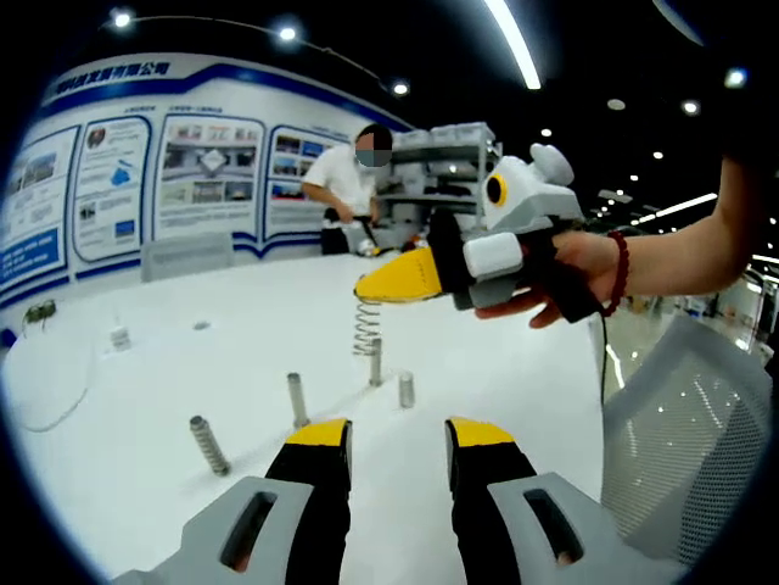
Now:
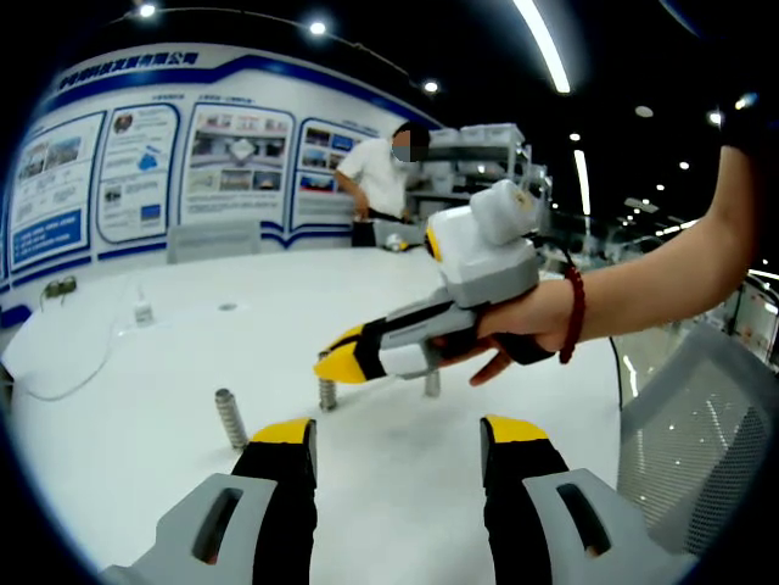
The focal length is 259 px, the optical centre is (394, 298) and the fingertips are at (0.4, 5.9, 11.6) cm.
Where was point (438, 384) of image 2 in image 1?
[412, 395]
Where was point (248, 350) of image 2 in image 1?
[223, 371]
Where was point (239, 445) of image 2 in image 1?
[219, 469]
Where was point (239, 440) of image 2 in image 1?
[218, 464]
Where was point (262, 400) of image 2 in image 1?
[238, 423]
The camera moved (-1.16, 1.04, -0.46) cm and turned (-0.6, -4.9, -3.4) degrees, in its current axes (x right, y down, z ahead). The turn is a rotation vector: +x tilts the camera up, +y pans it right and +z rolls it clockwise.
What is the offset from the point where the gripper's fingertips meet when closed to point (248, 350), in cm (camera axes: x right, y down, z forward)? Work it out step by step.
In image 1: (223, 371)
Lens distortion: too large to triangulate
Depth ≈ 29.7 cm
Right of the camera ≈ -19.1 cm
Down from the camera ≈ 6.8 cm
Offset = (right, down, depth) - fingertips = (-19.1, 6.8, 29.7) - (0.4, 5.9, 11.6) = (-19.5, 0.9, 18.1) cm
If I closed now, would that point be between the fingertips? no
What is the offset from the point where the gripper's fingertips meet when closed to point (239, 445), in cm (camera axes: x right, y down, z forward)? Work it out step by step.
In image 1: (219, 469)
Lens distortion: too large to triangulate
Depth ≈ 15.1 cm
Right of the camera ≈ -12.1 cm
Down from the camera ≈ 11.4 cm
Offset = (right, down, depth) - fingertips = (-12.1, 11.4, 15.1) - (0.4, 5.9, 11.6) = (-12.5, 5.5, 3.5) cm
If I closed now, would that point be between the fingertips? no
